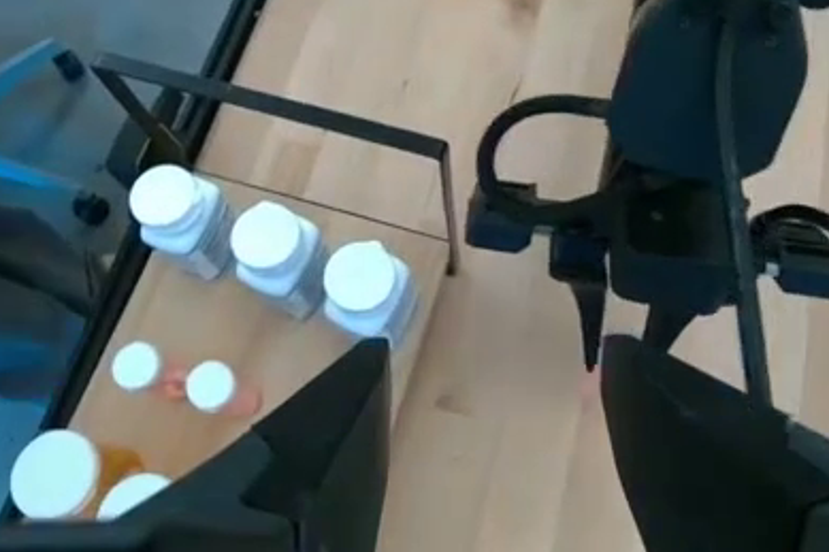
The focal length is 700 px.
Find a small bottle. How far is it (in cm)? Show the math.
Position in the image: (177, 203)
Edge pixels: (164, 253), (208, 182)
Span in the image = √((208 − 164)² + (253 − 182)²) = 84 px
Real span ≈ 4.9 cm
Distance from the camera = focal length × real span ÷ span in the image = 700 × 4.9 ÷ 84 = 40.8 cm
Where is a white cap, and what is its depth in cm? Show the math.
Position in the image: (54, 474)
Edge pixels: (11, 475), (99, 475)
Span in the image = 99 − 11 = 88 px
Real span ≈ 4.8 cm
Distance from the camera = focal length × real span ÷ span in the image = 700 × 4.8 ÷ 88 = 38.2 cm
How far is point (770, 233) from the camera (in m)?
0.337
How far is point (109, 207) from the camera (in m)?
1.464
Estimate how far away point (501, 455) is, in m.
0.461
